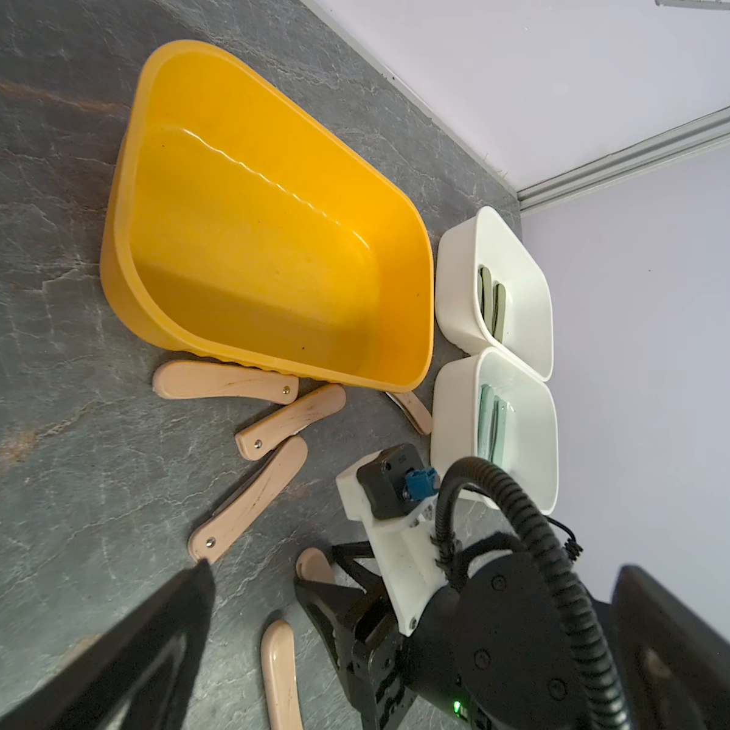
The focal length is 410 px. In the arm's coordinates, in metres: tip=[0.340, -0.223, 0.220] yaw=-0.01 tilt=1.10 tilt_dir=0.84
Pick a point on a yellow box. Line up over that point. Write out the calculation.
Yellow box: at (267, 264)
Spot straight below the gripper: (92, 531)
Offset right in the image ≈ 0.081 m
Offset up in the image ≈ 0.174 m
Image right, in the arm's axes = (cos(yaw), sin(yaw)) = (cos(-0.01), sin(-0.01)) = (1.000, -0.010)
Image up, in the arm's axes = (-sin(yaw), cos(yaw)) = (0.010, 1.000)
Move = offset right × image right + offset up × image up = 0.081 × (1.000, -0.010) + 0.174 × (0.010, 1.000) = (0.083, 0.173) m
Target = tip + move = (0.340, -0.223) + (0.083, 0.173) = (0.423, -0.050) m
Length of the move = √(0.083² + 0.173²) = 0.192 m
Lined up before the move (within 0.02 m)? 0.192 ≥ 0.02, so no
